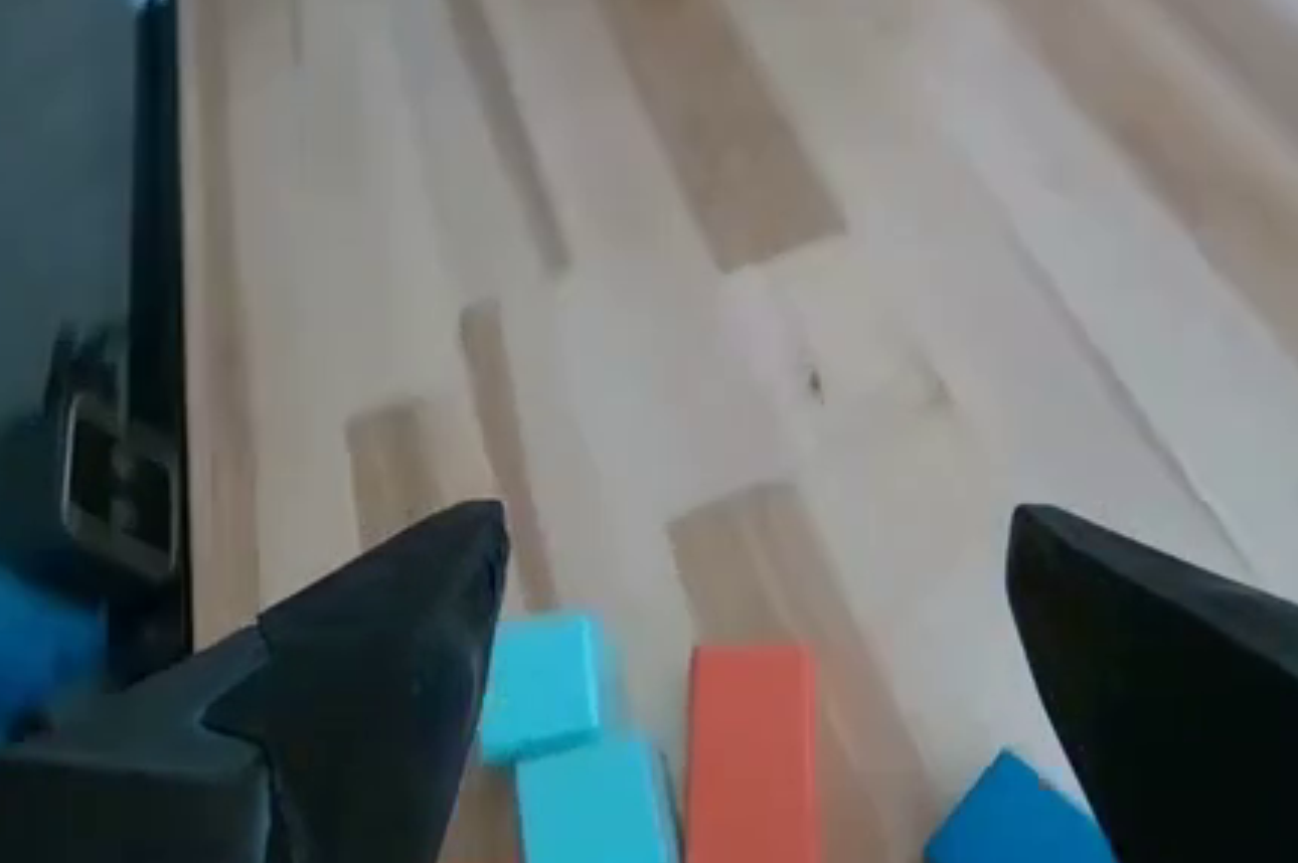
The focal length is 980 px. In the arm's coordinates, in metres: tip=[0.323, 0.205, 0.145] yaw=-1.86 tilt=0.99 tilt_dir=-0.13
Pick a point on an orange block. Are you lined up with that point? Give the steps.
Orange block: at (750, 740)
Going straight down, the gripper lands at: (861, 808)
Error right in the image ≈ -0.022 m
Error up in the image ≈ 0.012 m
Image right, in the arm's axes = (cos(yaw), sin(yaw)) = (cos(-1.86), sin(-1.86)) = (-0.285, -0.958)
Image up, in the arm's axes = (-sin(yaw), cos(yaw)) = (0.958, -0.285)
Move = error right × image right + error up × image up = -0.022 × (-0.285, -0.958) + 0.012 × (0.958, -0.285) = (0.018, 0.018) m
New position = tip + move = (0.323, 0.205) + (0.018, 0.018) = (0.341, 0.223) m
Distance to move = √(0.018² + 0.018²) = 0.025 m
Lined up (within 0.02 m)? 0.025 ≥ 0.02, so no
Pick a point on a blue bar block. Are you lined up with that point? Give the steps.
Blue bar block: at (1018, 849)
Going straight down, the gripper lands at: (861, 808)
Error right in the image ≈ 0.033 m
Error up in the image ≈ -0.012 m
Image right, in the arm's axes = (cos(yaw), sin(yaw)) = (cos(-1.86), sin(-1.86)) = (-0.285, -0.958)
Image up, in the arm's axes = (-sin(yaw), cos(yaw)) = (0.958, -0.285)
Move = error right × image right + error up × image up = 0.033 × (-0.285, -0.958) + (-0.012) × (0.958, -0.285) = (-0.021, -0.028) m
New position = tip + move = (0.323, 0.205) + (-0.021, -0.028) = (0.302, 0.177) m
Distance to move = √((-0.021)² + (-0.028)²) = 0.035 m
Lined up (within 0.02 m)? 0.035 ≥ 0.02, so no
